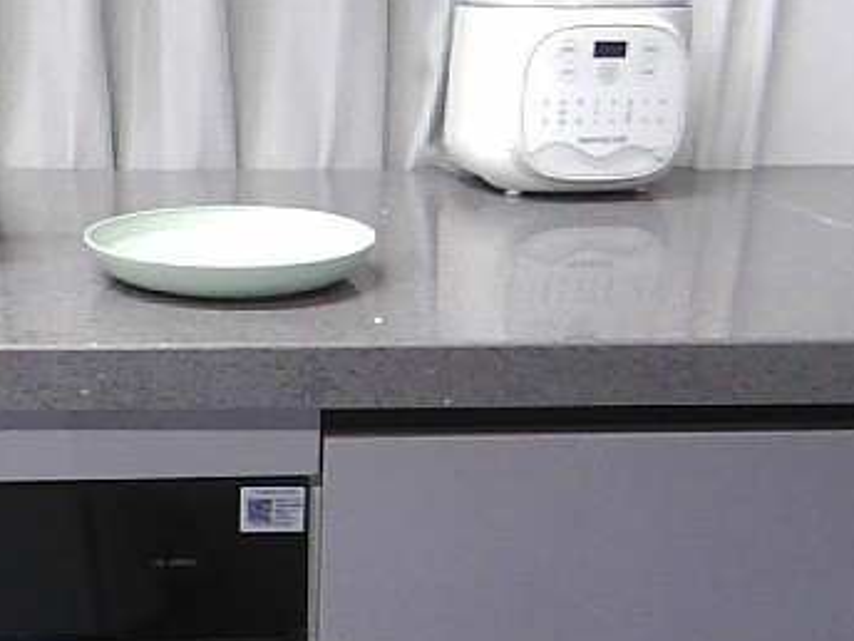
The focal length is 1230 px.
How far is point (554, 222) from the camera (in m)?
1.045
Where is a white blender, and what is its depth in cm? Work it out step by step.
Pixel: (577, 11)
Opposite edges: (453, 33), (688, 33)
Size in the image = 688 - 453 = 235 px
True size ≈ 20.6 cm
Distance from the camera = focal length · true size / size in the image = 1230 · 20.6 / 235 = 107.8 cm
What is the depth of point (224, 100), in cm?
128.2
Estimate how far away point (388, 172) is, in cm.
128.4
